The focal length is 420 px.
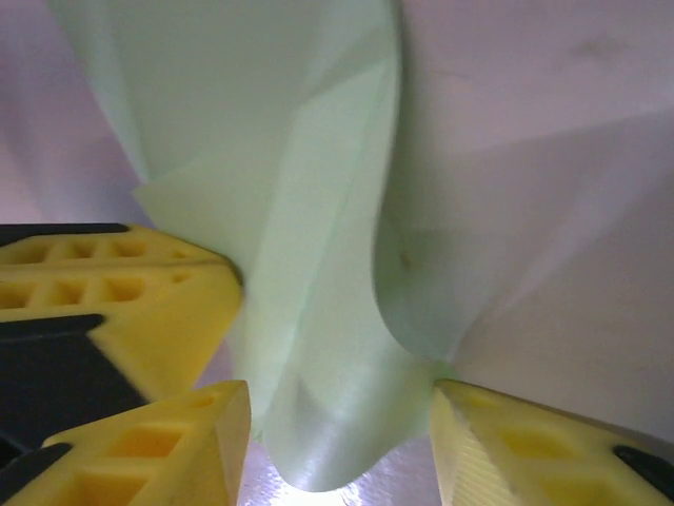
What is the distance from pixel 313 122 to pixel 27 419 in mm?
93

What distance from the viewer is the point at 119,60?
0.377 ft

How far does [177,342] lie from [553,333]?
8.5 centimetres

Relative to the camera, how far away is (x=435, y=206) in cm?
7.4

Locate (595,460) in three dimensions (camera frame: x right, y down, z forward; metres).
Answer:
(0.038, 0.030, 0.060)

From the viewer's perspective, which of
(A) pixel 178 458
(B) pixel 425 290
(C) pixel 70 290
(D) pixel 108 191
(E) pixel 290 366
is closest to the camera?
(A) pixel 178 458

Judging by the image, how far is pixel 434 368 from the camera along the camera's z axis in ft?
0.292

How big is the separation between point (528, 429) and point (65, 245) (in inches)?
4.81

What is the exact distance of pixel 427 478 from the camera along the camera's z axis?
10.8cm

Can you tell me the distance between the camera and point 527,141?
6.0 cm

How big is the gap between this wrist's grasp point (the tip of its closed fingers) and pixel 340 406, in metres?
0.018

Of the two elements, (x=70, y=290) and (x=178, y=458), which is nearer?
(x=178, y=458)

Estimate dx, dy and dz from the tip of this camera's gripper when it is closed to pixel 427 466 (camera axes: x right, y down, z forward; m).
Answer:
(0.022, 0.021, 0.012)

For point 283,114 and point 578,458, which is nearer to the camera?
point 578,458

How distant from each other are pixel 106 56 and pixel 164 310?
0.251 feet

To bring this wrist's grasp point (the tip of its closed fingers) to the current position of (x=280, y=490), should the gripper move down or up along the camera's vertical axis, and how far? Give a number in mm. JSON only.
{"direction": "down", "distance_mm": 66}

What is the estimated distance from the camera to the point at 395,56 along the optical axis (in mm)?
67

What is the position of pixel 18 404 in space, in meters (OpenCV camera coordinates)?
(-0.070, 0.034, 0.091)

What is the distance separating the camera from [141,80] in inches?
4.42

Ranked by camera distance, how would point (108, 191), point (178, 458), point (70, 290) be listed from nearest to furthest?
1. point (178, 458)
2. point (70, 290)
3. point (108, 191)

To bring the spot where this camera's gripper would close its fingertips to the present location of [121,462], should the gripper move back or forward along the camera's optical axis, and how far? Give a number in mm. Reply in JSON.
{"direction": "back", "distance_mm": 34}

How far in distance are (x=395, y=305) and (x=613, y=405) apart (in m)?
0.042

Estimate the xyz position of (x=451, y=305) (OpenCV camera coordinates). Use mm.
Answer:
(23, 10, 80)

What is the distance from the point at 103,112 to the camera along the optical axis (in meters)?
0.133

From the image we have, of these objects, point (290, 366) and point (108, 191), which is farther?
point (108, 191)

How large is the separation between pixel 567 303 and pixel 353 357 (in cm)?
5.0

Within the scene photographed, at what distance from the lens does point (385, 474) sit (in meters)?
0.119
